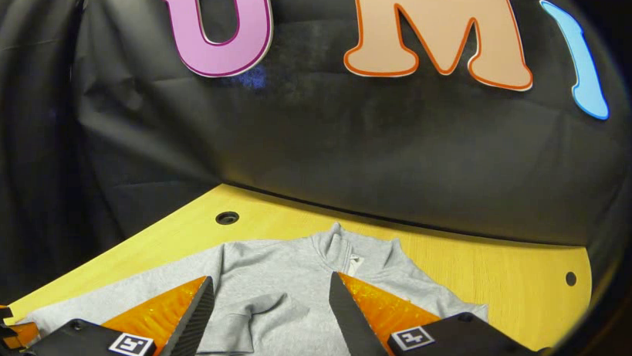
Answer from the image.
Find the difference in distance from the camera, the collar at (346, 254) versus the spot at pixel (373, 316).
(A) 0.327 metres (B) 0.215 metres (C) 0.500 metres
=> A
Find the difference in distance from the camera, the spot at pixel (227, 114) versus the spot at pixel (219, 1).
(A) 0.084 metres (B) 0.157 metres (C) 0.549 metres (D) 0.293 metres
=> B
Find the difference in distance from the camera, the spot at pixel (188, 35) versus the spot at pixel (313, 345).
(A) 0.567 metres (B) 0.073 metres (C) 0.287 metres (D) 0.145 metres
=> D
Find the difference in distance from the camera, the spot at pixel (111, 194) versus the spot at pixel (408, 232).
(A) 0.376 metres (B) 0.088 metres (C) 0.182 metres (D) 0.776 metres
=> C
